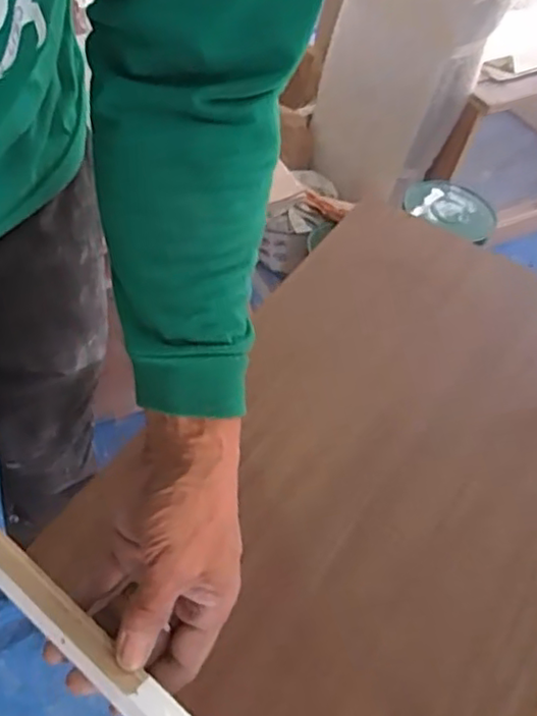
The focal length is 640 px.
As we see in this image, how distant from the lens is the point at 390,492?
2.093 ft

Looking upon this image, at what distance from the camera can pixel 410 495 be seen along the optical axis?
63.3 centimetres

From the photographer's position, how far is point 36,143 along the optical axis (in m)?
0.479

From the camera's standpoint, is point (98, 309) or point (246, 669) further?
point (98, 309)

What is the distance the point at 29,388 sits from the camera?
0.674 metres

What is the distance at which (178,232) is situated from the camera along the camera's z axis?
356 millimetres

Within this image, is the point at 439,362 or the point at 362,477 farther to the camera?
the point at 439,362

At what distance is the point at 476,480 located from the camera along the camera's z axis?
640 millimetres

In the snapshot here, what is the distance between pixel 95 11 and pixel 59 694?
105.4 centimetres

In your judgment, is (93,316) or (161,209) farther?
(93,316)

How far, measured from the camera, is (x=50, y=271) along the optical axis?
55.4 cm

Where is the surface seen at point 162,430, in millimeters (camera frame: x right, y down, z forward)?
(-68, 45, 395)

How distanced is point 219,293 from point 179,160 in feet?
0.254

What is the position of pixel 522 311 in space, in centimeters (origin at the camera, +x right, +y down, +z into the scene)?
(28.5, -5.4, 78.9)

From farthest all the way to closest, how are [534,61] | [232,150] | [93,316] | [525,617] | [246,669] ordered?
[534,61]
[93,316]
[525,617]
[246,669]
[232,150]

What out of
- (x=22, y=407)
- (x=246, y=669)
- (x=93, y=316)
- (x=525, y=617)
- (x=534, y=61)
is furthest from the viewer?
(x=534, y=61)

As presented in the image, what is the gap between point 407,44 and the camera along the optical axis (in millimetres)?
1368

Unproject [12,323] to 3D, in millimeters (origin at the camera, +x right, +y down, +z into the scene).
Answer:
(-233, -32, 554)

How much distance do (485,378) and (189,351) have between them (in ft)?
1.401

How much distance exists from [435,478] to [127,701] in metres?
0.384

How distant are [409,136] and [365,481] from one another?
3.327 feet

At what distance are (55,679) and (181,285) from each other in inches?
38.14

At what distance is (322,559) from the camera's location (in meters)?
0.581
